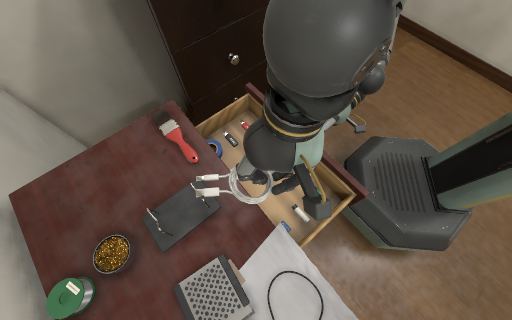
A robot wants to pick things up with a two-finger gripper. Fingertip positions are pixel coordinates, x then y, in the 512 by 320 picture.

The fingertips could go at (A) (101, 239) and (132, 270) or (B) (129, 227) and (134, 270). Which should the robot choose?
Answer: A

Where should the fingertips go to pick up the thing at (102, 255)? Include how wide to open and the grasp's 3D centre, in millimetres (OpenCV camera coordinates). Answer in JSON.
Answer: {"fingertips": [[109, 280], [124, 230]], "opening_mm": 81, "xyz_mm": [-243, 165, 380]}

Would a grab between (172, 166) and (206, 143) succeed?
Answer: No

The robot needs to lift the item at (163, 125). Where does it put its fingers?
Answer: [[152, 131], [188, 133]]

